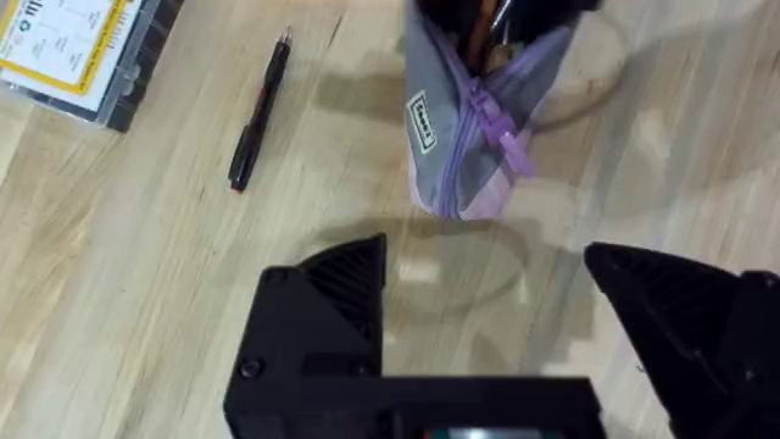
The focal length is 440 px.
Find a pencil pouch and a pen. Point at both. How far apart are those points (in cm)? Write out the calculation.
Pencil pouch: at (469, 114), depth ≈ 27.1 cm
Pen: at (248, 150), depth ≈ 36.1 cm
Gap in the image plane ≈ 16.3 cm
Depth gap = 36.1 - 27.1 = 9.0 cm
Distance = √(gap in the image plane² + depth gap²) = √(16.3² + 9.0²) = 18.6 cm
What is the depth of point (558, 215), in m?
0.343
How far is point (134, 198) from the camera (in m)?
0.373
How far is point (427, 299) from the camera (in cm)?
34.5
